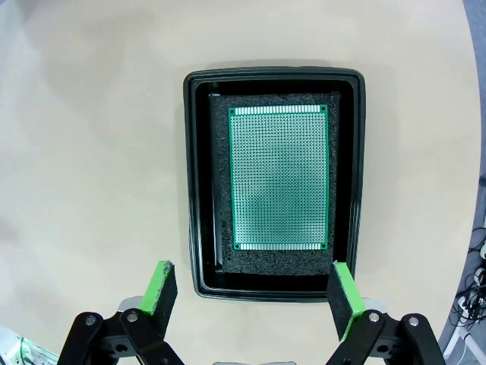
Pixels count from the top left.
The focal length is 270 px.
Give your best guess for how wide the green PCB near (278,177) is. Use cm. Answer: 7.8 centimetres
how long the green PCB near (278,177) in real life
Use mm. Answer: 118 millimetres
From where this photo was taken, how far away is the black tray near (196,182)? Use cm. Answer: 21.4 centimetres
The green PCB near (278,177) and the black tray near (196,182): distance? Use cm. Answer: 6.5 centimetres
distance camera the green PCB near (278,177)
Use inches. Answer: 8.6 inches
